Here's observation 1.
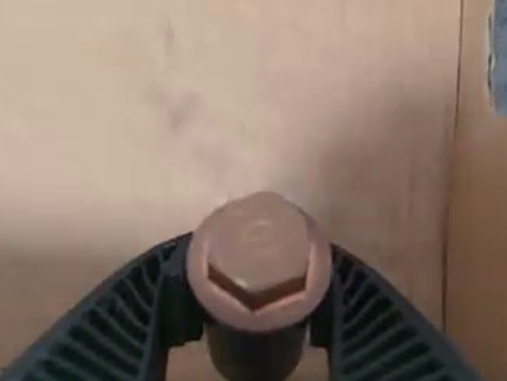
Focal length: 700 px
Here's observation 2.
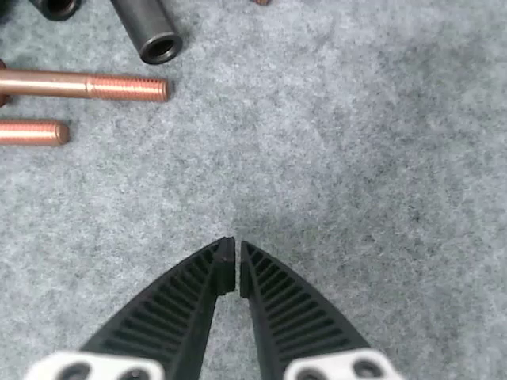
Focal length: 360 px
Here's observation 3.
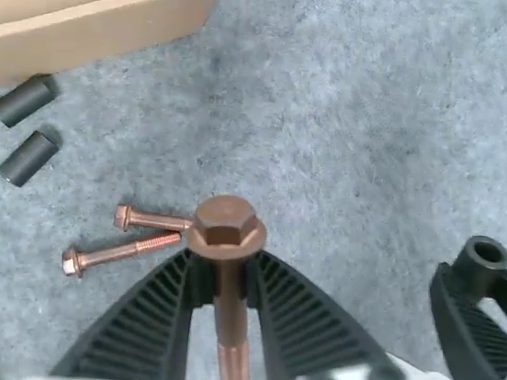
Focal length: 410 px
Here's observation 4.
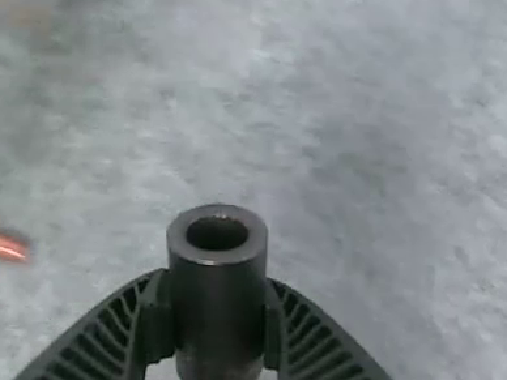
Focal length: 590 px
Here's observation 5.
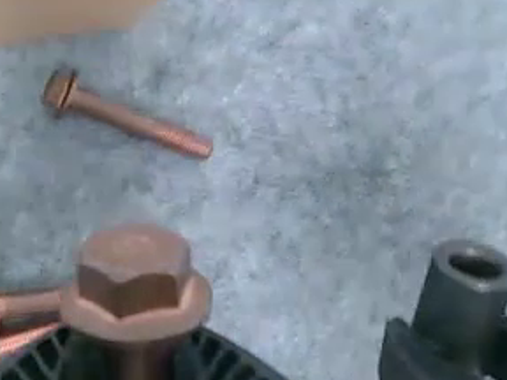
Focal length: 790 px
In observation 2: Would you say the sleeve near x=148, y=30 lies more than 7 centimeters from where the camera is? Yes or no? Yes.
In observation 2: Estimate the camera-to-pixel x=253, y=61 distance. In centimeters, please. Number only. 14.7
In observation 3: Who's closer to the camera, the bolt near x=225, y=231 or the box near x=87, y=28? bolt
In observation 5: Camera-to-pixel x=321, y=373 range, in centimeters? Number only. 35.0
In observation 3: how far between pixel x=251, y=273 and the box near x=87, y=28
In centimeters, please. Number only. 18.6
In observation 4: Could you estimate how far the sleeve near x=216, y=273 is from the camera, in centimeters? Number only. 10.1
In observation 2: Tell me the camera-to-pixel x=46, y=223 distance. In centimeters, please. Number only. 14.0
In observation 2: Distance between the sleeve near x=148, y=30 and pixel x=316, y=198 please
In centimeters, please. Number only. 8.9
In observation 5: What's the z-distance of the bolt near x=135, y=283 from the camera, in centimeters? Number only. 11.4
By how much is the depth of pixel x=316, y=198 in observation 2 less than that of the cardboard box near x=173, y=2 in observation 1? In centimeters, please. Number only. 4.4
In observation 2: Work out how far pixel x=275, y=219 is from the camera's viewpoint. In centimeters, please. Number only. 14.0
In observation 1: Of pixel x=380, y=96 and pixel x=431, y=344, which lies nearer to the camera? pixel x=431, y=344
